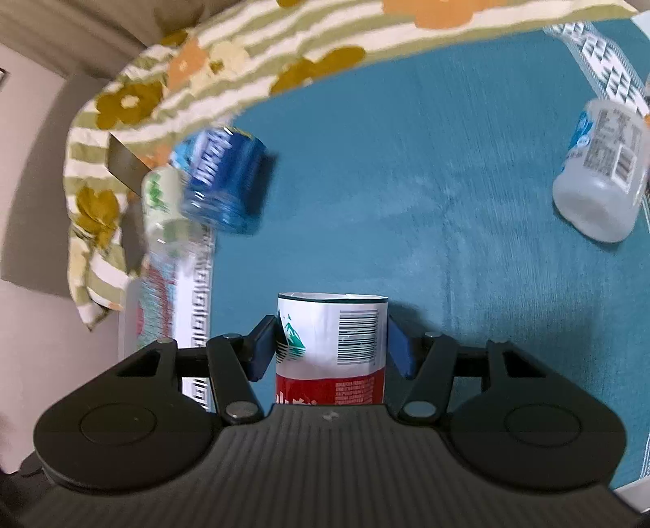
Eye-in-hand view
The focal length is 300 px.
| which farther point (189, 51) or point (499, 280) | point (189, 51) |
| further back: point (285, 394) or point (459, 39) | point (459, 39) |
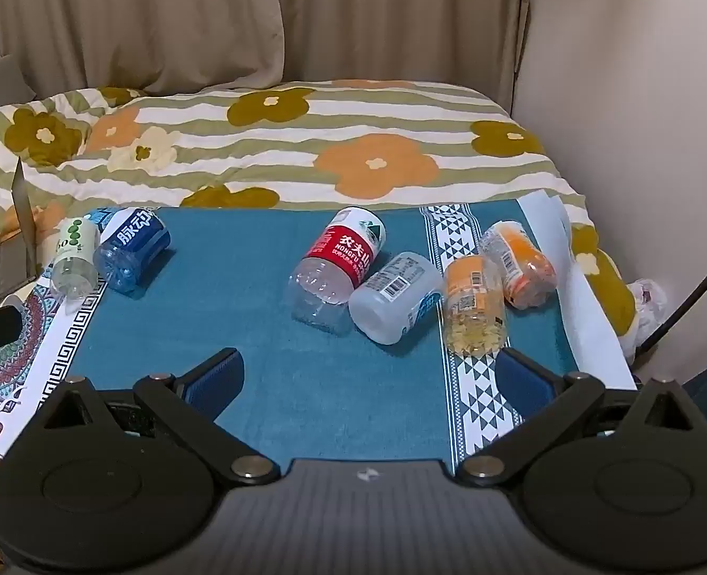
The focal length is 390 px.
| which farther point (158, 171) or point (337, 34) | point (337, 34) |
| further back: point (241, 227) or point (127, 145) | point (127, 145) |
